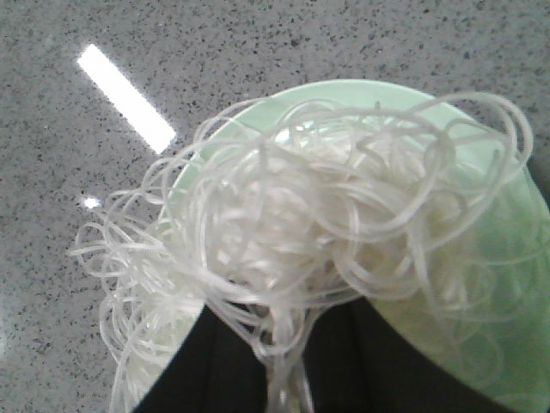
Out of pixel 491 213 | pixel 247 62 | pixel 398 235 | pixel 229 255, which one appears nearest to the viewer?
pixel 229 255

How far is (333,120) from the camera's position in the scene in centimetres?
15.8

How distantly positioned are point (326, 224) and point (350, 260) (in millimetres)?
10

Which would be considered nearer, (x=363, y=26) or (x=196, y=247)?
(x=196, y=247)

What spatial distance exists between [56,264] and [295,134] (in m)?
0.186

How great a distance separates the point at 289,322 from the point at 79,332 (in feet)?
0.657

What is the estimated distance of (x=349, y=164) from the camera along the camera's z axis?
0.457ft

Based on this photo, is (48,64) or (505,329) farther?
(48,64)

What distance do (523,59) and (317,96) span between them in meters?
0.091

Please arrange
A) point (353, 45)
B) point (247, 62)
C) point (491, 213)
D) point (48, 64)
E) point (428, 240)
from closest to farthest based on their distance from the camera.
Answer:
point (428, 240), point (491, 213), point (353, 45), point (247, 62), point (48, 64)

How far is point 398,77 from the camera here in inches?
7.99

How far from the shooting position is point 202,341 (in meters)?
0.084

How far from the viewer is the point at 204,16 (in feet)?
0.837

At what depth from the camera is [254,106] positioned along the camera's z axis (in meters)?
0.202

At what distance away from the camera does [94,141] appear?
0.267 metres

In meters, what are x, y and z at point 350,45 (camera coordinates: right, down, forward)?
(0.039, -0.076, 0.215)

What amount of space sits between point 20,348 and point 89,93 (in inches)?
6.41

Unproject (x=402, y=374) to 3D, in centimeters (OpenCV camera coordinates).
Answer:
(2.2, 3.0, 7.2)

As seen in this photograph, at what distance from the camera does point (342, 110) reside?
0.634ft

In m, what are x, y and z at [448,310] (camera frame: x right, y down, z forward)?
(0.069, 0.045, 0.168)

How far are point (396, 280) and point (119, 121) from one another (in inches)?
7.92

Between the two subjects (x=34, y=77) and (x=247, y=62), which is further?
(x=34, y=77)

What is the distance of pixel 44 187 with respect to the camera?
10.78 inches
